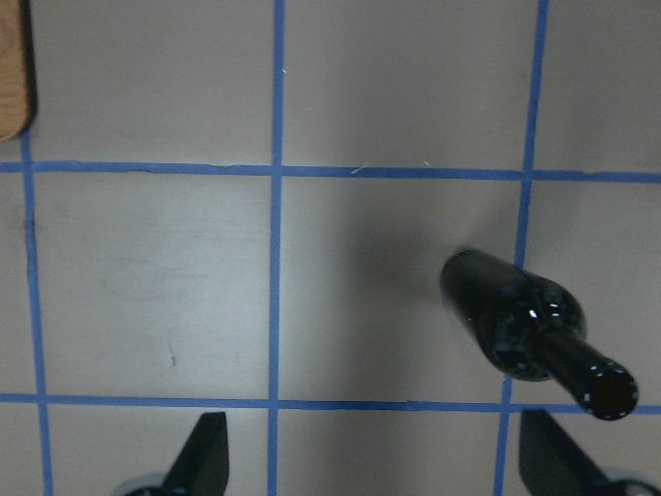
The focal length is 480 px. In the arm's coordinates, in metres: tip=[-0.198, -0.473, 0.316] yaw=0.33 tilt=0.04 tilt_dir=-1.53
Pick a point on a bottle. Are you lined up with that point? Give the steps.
Bottle: at (527, 322)
Going straight down, the gripper lands at: (349, 263)
Error right in the image ≈ 0.109 m
Error up in the image ≈ -0.011 m
Image right, in the arm's axes = (cos(yaw), sin(yaw)) = (cos(0.33), sin(0.33)) = (0.946, 0.324)
Image up, in the arm's axes = (-sin(yaw), cos(yaw)) = (-0.324, 0.946)
Move = error right · image right + error up · image up = 0.109 · (0.946, 0.324) + (-0.011) · (-0.324, 0.946) = (0.107, 0.025) m
Goal = tip + move = (-0.198, -0.473) + (0.107, 0.025) = (-0.091, -0.448) m
Length of the move = √(0.107² + 0.025²) = 0.110 m
Lined up (within 0.02 m)? 0.110 ≥ 0.02, so no
